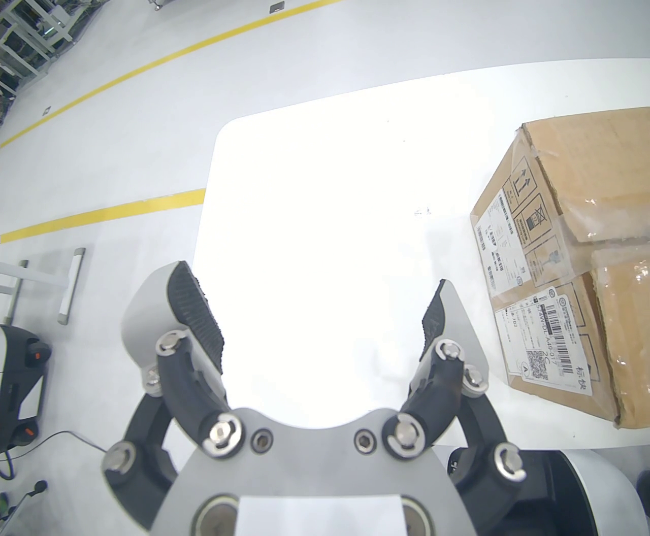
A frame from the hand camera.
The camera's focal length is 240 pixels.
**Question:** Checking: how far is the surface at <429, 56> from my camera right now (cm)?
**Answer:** about 118.1 cm

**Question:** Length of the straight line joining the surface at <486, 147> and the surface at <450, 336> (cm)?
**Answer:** about 41.4 cm

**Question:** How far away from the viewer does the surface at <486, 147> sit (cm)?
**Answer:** about 36.8 cm

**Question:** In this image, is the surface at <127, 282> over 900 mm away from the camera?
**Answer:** yep

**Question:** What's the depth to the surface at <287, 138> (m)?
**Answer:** about 0.478 m

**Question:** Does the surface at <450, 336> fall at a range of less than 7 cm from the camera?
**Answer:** nope

